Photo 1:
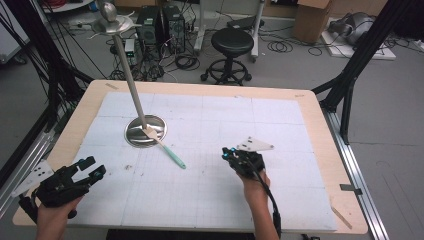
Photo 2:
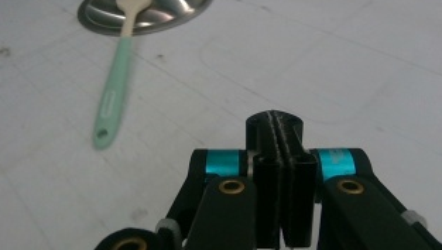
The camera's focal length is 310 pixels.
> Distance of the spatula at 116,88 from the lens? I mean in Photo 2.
~236 millimetres
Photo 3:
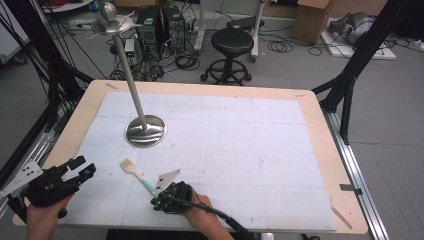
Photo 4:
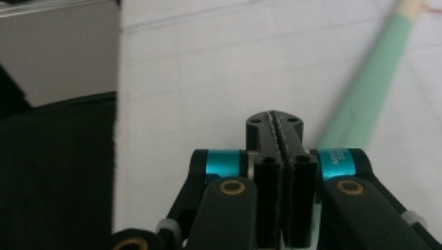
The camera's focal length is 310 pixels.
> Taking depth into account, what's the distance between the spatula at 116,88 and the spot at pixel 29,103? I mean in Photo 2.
~67 millimetres
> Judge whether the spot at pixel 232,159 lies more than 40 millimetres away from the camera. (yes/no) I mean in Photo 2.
yes
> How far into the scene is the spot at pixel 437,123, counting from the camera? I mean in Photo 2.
~182 millimetres
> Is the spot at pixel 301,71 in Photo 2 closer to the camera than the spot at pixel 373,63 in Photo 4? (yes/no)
no
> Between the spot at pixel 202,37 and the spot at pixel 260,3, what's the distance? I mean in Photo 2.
~80 millimetres
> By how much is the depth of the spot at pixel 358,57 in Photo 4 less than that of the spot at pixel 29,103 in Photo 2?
111 millimetres
